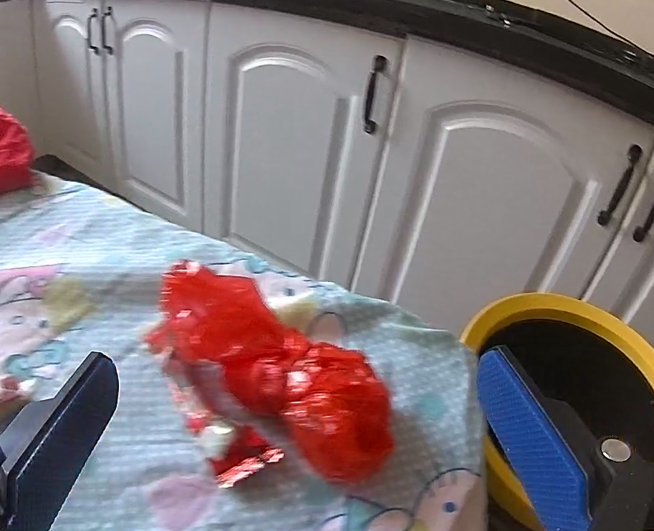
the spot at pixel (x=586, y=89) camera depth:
467 millimeters
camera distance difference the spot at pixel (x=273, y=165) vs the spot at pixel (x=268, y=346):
593 millimeters
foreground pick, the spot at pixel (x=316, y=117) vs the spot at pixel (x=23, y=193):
the spot at pixel (x=23, y=193)
